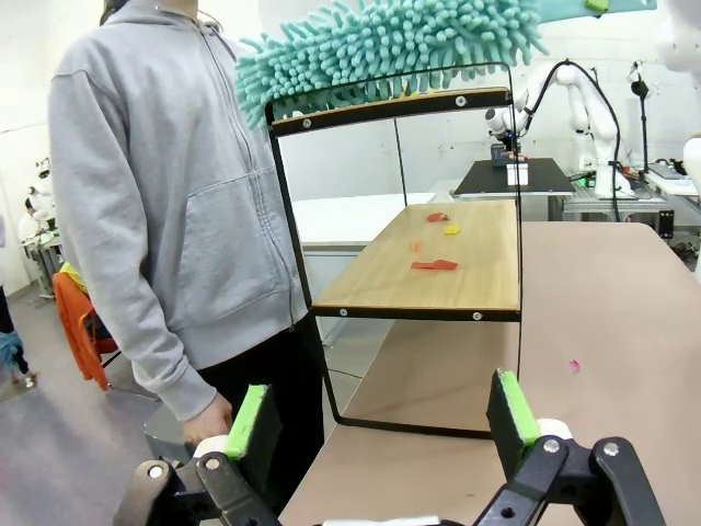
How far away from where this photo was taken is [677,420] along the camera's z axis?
12.50 inches

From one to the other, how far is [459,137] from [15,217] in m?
5.34

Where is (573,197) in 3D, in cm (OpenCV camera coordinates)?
(114.2, -36.7, 180.4)

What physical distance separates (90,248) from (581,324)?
690 mm

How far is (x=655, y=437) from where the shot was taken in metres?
0.31

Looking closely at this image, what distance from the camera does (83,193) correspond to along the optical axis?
39.6cm

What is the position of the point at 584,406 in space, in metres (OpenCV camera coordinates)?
(0.271, 0.159, 0.389)

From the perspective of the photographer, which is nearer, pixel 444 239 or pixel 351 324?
pixel 351 324

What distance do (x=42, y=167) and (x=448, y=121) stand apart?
175.56 inches

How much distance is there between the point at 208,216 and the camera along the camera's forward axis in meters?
0.52

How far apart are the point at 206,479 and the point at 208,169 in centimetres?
49.3

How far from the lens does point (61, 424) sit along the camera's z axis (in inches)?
64.91

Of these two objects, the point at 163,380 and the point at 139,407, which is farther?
the point at 139,407

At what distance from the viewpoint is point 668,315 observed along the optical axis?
50.0 centimetres

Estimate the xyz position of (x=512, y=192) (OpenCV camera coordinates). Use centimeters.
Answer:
(76.6, -36.6, 176.8)

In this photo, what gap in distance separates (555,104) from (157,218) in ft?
11.20

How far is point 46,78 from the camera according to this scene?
387.8 cm

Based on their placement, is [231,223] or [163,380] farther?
[231,223]

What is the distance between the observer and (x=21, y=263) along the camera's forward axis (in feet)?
12.72

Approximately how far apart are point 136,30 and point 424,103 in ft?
1.46

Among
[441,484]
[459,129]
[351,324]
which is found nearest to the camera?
[441,484]

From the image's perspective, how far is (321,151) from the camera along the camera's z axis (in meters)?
2.37

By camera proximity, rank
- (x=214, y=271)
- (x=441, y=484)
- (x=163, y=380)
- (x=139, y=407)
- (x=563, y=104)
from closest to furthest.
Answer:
1. (x=441, y=484)
2. (x=163, y=380)
3. (x=214, y=271)
4. (x=139, y=407)
5. (x=563, y=104)
